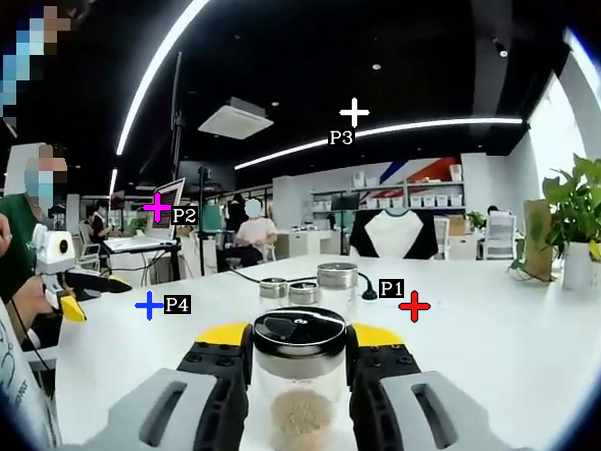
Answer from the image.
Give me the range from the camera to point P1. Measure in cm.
39.2 centimeters
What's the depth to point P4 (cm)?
37.6 centimeters
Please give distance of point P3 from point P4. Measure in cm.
392.3 centimeters
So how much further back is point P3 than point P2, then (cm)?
251.9 centimeters
